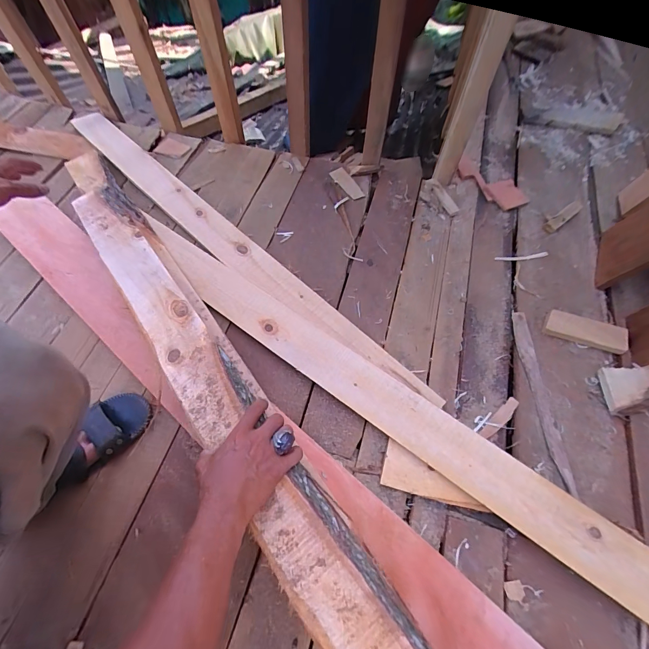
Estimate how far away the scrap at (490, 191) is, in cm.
84.1
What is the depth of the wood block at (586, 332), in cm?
64.5
